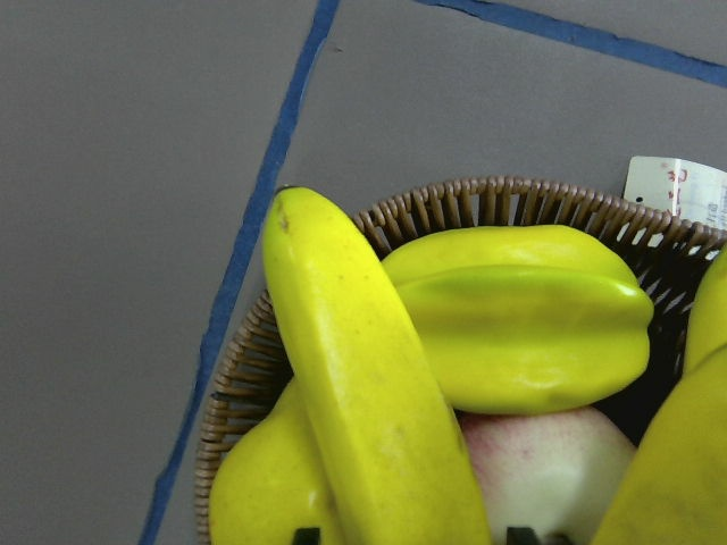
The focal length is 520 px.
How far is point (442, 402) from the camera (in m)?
0.146
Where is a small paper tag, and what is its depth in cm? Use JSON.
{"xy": [682, 189], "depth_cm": 22.8}
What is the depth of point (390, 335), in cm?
14.5
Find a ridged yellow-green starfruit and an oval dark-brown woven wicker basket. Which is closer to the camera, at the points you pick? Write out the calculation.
Ridged yellow-green starfruit: pixel (523, 318), depth ≈ 16.6 cm
Oval dark-brown woven wicker basket: pixel (477, 199), depth ≈ 20.6 cm
Compare the depths: 16.6 < 20.6
Answer: ridged yellow-green starfruit
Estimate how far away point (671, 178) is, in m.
0.230
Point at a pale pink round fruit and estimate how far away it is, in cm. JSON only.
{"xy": [545, 466], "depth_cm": 16.0}
